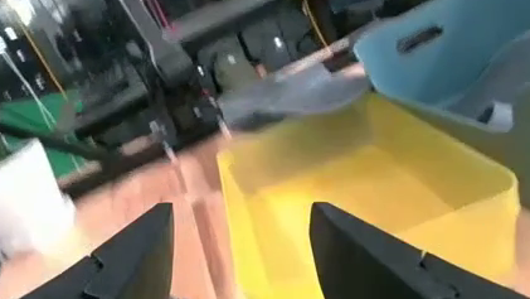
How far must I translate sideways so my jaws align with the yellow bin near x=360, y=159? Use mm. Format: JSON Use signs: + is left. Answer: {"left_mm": -163}
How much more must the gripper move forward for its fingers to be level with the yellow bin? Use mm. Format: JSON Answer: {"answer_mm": 338}
